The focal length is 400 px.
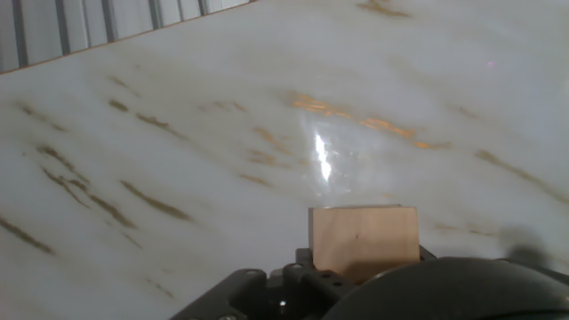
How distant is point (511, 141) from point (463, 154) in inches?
1.39

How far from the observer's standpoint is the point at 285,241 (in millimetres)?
316

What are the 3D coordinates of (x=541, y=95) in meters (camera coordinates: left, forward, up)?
(-0.188, 0.302, 0.049)

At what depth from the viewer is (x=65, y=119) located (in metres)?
0.356

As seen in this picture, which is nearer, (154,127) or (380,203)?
(380,203)

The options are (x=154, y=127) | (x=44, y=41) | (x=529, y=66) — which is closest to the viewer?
(x=529, y=66)

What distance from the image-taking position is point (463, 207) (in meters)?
0.300

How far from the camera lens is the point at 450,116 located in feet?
1.016

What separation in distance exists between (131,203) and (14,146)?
4.89 inches

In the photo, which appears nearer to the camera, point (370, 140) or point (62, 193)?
point (370, 140)

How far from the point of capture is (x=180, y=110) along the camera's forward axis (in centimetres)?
34.2

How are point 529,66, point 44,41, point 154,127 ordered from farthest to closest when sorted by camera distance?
point 44,41 → point 154,127 → point 529,66

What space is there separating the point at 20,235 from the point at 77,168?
3.00 inches

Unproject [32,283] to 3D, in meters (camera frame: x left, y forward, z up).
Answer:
(0.218, 0.340, -0.103)

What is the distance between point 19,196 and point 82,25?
162 mm

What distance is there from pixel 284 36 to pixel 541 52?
0.652ft

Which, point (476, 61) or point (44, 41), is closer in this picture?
point (476, 61)

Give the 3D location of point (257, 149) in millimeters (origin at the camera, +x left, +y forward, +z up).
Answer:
(27, 328, 10)

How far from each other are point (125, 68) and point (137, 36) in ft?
0.102

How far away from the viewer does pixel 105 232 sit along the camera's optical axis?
33.8cm

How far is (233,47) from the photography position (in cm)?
34.2

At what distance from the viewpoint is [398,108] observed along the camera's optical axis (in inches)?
12.45

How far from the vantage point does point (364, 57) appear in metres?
0.325
